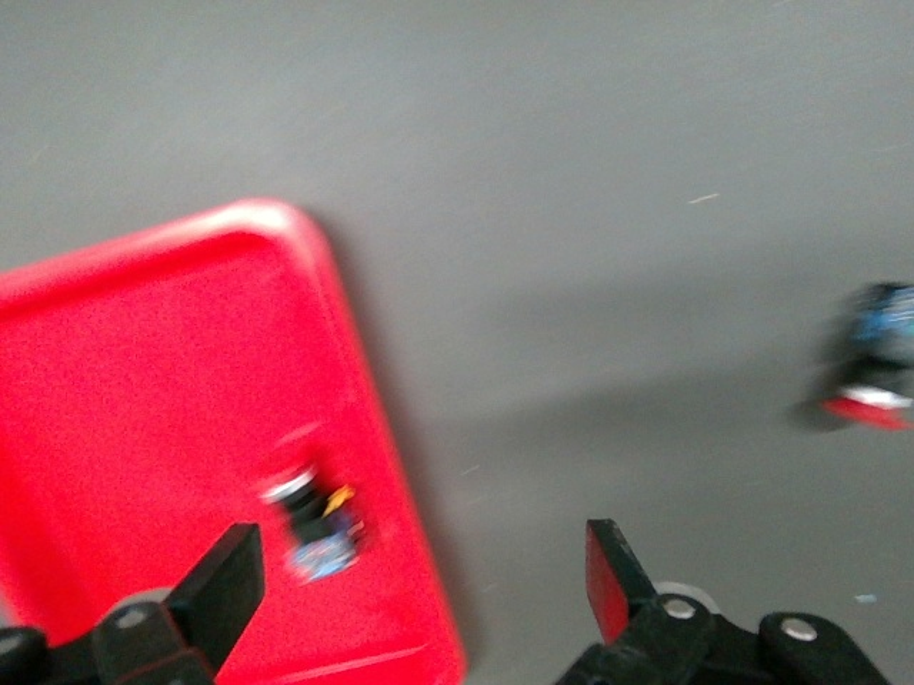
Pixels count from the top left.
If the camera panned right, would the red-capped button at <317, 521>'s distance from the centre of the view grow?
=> yes
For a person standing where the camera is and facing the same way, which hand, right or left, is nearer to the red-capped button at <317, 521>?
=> left
